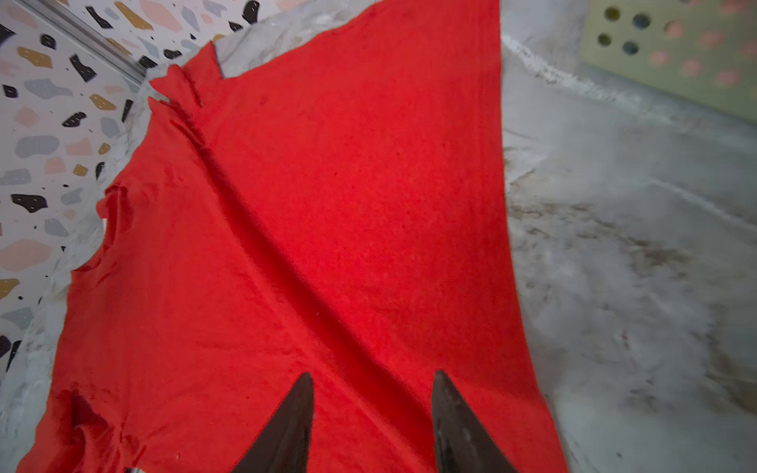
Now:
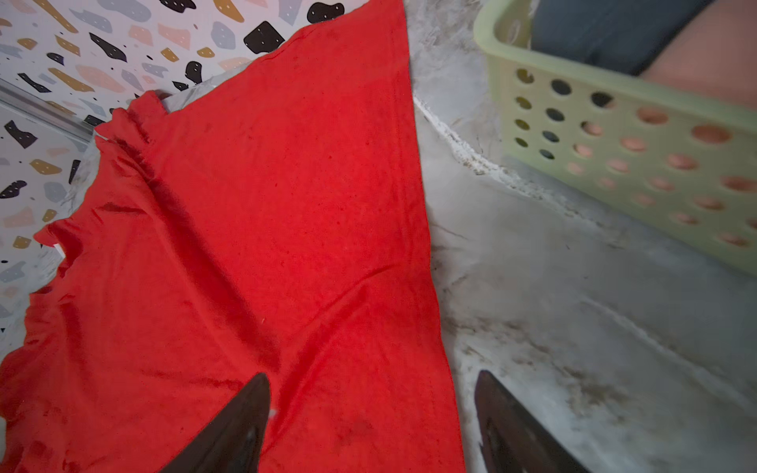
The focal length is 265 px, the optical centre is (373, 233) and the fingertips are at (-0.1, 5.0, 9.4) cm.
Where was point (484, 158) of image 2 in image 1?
[557, 69]
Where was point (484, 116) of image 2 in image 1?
[560, 32]
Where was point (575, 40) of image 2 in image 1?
out of view
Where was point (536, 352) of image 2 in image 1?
[601, 228]
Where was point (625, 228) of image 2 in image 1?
[701, 119]
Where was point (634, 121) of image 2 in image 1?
out of view
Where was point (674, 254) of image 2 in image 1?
[749, 139]
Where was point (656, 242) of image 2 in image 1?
[732, 129]
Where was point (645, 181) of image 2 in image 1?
[736, 55]
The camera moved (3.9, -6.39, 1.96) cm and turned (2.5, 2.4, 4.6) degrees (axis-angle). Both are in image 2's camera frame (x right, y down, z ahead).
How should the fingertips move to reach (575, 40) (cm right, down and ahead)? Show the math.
In image 1: out of view, so can't triangulate
Estimated depth ≈ 10.6 cm
Right of the camera ≈ 8.1 cm
Down from the camera ≈ -7.3 cm
From the fingertips = (right, down, depth) - fingertips = (8.1, -7.3, 10.6) - (-0.1, 5.0, 9.4) = (8.2, -12.3, 1.2) cm
Between the fingers? no
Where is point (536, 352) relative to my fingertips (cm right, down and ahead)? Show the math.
In image 1: (601, 228)
Lens distortion: small
With the camera's turn undone = (601, 228) rotated by (-2.5, -2.4, -4.6) degrees = (581, 222)
Shift in y = 222 - 352 = -130 px
Pixels from centre = 222 - 233 = -11 px
Depth = (focal length · move down - pixels from centre · move ahead) / shift = (265 · (-6.39) - (-11) · 1.96) / (-130) = (-1693.35 - (-21.56)) / (-130) = -1671.79 / (-130) = 12.9 cm
Right of the camera ≈ 8.0 cm
Down from the camera ≈ 5.4 cm
From the fingertips = (right, down, depth) - fingertips = (8.0, 5.4, 12.9) - (-0.1, 5.0, 9.4) = (8.1, 0.4, 3.5) cm
Between the fingers? no
